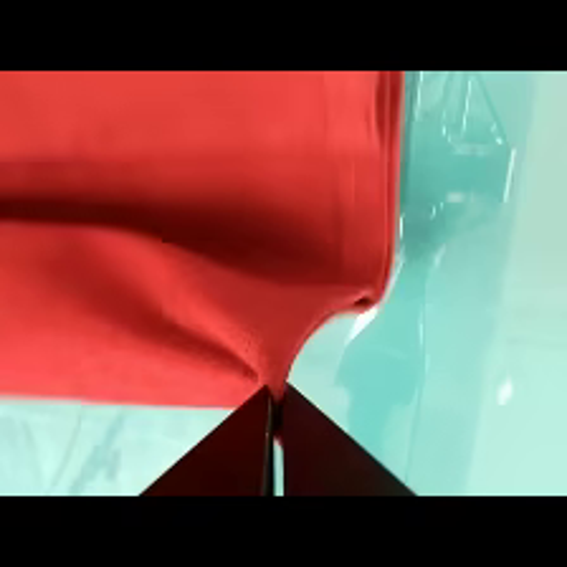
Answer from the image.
**Question:** how about pixel (436, 289), is it farther than 20 centimeters from the camera
Yes or no?
**Answer:** yes

**Question:** What's farther from the viewpoint: pixel (315, 456) or pixel (411, 436)?
**Answer:** pixel (411, 436)

**Question:** Guess how far pixel (469, 284) is from the lens. No need to be exact.
**Answer:** around 27 centimeters

**Question:** i need the depth for pixel (446, 350)
No need to be exact.
**Answer:** around 28 centimeters

**Question:** Camera-to-pixel (421, 375) range? No need to be exact.
**Answer:** around 29 centimeters

**Question:** what depth is pixel (479, 418) at
No need to be exact.
**Answer:** around 29 centimeters

**Question:** distance pixel (479, 418) and pixel (469, 284)
No need to be exact.
**Answer:** around 7 centimeters

